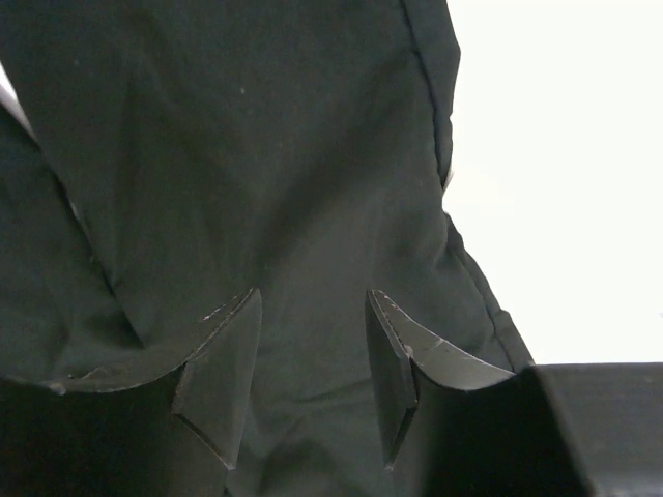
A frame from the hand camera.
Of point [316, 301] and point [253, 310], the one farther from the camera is point [316, 301].
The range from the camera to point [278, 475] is 0.266 m.
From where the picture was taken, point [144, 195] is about 0.203 m away.
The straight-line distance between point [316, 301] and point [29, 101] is 0.175 m.
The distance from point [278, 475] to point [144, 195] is 0.196 m.
